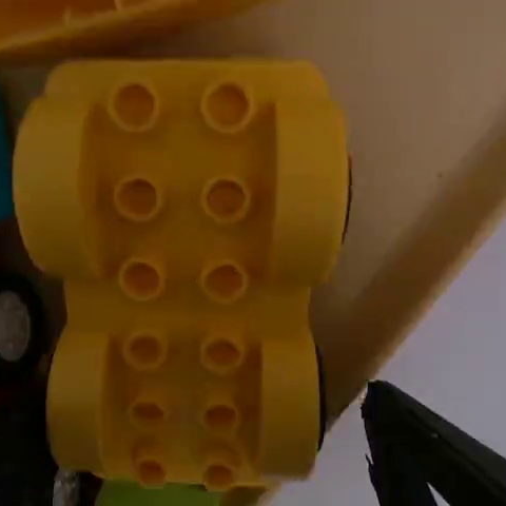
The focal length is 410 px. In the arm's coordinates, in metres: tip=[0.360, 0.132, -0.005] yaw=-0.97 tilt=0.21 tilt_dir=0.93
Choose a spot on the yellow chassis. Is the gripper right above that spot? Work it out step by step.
Yellow chassis: pixel (186, 307)
Spot straight below the gripper: (208, 406)
Gap right in the image ≈ -0.004 m
Gap up in the image ≈ 0.028 m
Image right, in the arm's axes = (cos(yaw), sin(yaw)) = (cos(-0.97), sin(-0.97)) = (0.565, -0.825)
Image up, in the arm's axes = (-sin(yaw), cos(yaw)) = (0.825, 0.565)
Move = gap right · image right + gap up · image up = -0.004 · (0.565, -0.825) + 0.028 · (0.825, 0.565) = (0.021, 0.019) m
Target = tip + move = (0.360, 0.132) + (0.021, 0.019) = (0.381, 0.151) m
Distance to move = √(0.021² + 0.019²) = 0.028 m
Lined up (within 0.02 m)? 0.028 ≥ 0.02, so no
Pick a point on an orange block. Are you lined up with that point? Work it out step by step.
Orange block: pixel (71, 22)
Spot straight below the gripper: (208, 406)
Gap right in the image ≈ -0.023 m
Gap up in the image ≈ 0.079 m
Image right, in the arm's axes = (cos(yaw), sin(yaw)) = (cos(-0.97), sin(-0.97)) = (0.565, -0.825)
Image up, in the arm's axes = (-sin(yaw), cos(yaw)) = (0.825, 0.565)
Move = gap right · image right + gap up · image up = -0.023 · (0.565, -0.825) + 0.079 · (0.825, 0.565) = (0.052, 0.064) m
Target = tip + move = (0.360, 0.132) + (0.052, 0.064) = (0.412, 0.196) m
Distance to move = √(0.052² + 0.064²) = 0.082 m
Lined up (within 0.02 m)? 0.082 ≥ 0.02, so no
